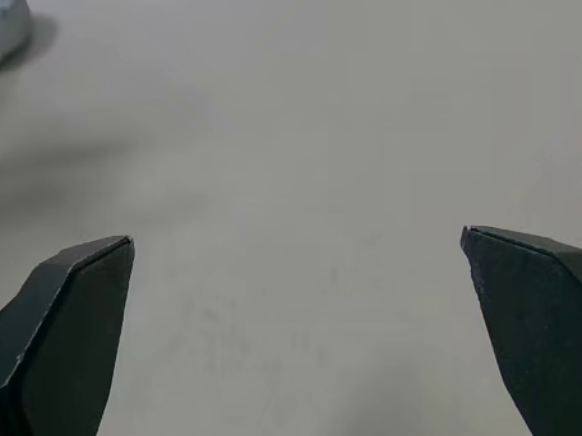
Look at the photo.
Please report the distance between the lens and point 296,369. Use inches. 6.9
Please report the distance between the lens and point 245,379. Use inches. 6.9
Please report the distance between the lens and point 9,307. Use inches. 2.6
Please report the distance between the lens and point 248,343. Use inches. 7.3
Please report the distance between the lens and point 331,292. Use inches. 7.8
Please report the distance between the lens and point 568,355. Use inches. 3.0
